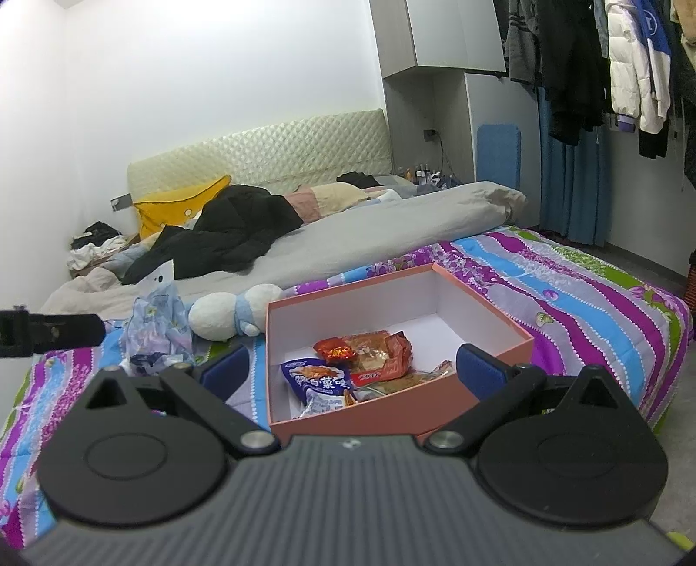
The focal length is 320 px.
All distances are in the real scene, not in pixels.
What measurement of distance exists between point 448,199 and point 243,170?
1.39 metres

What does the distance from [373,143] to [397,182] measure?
0.50 metres

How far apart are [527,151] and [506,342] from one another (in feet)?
7.35

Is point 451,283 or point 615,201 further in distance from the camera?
point 615,201

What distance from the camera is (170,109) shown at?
1732 mm

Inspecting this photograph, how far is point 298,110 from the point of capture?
78.74 inches

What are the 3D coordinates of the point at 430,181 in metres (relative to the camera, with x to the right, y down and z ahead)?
(0.570, -0.649, 2.262)

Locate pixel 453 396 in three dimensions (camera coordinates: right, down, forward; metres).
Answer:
(0.119, 0.149, 0.348)

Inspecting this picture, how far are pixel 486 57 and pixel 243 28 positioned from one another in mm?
1684

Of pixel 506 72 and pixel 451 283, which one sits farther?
pixel 506 72

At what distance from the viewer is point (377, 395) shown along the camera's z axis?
424mm

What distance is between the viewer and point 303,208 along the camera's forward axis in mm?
1355

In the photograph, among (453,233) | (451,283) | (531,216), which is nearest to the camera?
(451,283)

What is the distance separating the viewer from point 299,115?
2011 millimetres

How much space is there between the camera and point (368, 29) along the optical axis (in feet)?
6.29

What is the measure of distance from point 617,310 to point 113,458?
0.78 m

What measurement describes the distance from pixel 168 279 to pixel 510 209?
1181 millimetres

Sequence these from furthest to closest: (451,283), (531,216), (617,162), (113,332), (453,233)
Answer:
(531,216), (617,162), (453,233), (113,332), (451,283)

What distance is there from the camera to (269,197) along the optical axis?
108.8cm

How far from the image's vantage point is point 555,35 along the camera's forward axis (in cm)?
92.2

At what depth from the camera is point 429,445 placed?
5.6cm

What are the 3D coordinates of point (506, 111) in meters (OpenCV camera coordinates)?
(1.087, -1.123, 1.911)
